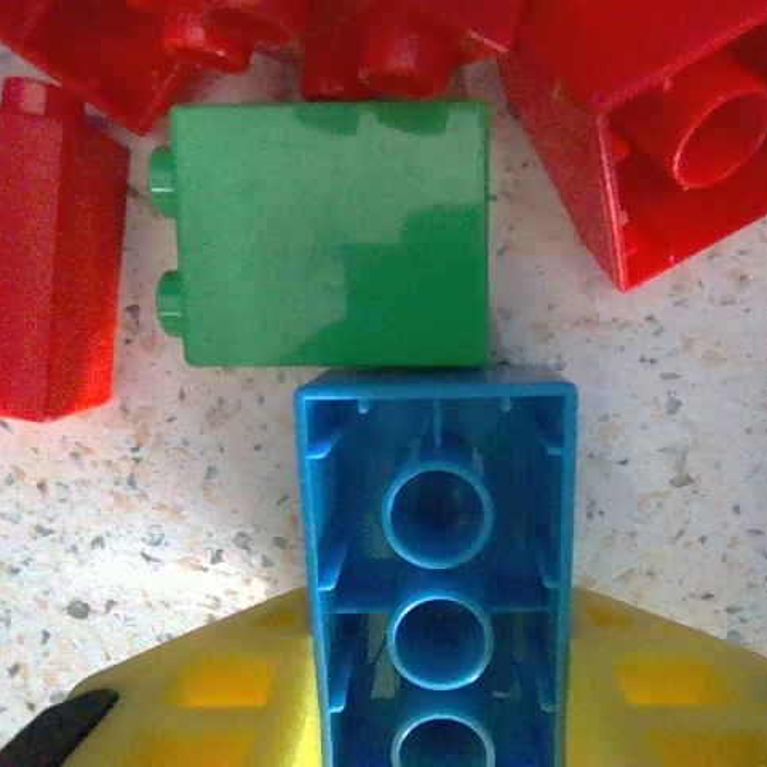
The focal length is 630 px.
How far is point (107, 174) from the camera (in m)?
0.084
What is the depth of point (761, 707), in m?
0.059
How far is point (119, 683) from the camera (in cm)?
6.5
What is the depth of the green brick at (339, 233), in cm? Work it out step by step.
Real span ≈ 3.7 cm
Edge pixels: (178, 233), (486, 233)
Span in pixels = 486 - 178 = 308 px
Depth = focal length * real span / span in pixels = 630 * 3.7 / 308 = 7.6 cm
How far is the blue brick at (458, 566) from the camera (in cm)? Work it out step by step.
Real span ≈ 3.0 cm
Edge pixels: (309, 566), (571, 566)
Span in pixels = 571 - 309 = 262 px
Depth = focal length * real span / span in pixels = 630 * 3.0 / 262 = 7.2 cm
